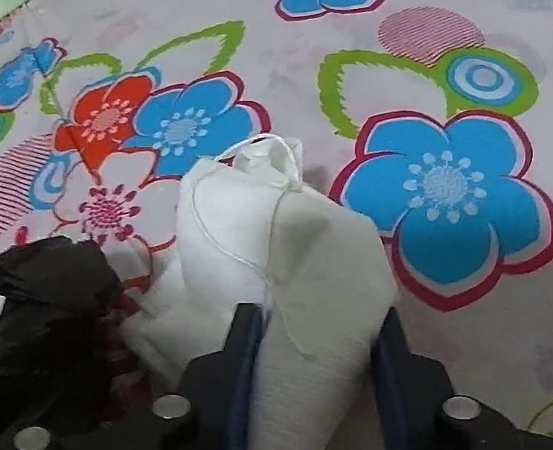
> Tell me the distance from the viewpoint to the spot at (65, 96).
9.5 inches
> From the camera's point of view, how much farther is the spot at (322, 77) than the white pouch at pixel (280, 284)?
3.6 inches
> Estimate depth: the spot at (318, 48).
8.5 inches
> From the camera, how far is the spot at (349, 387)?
4.0 inches
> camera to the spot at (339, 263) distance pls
4.3 inches
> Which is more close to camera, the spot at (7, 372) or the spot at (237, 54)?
The spot at (7, 372)
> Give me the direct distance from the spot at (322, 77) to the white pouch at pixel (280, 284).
4.9 inches
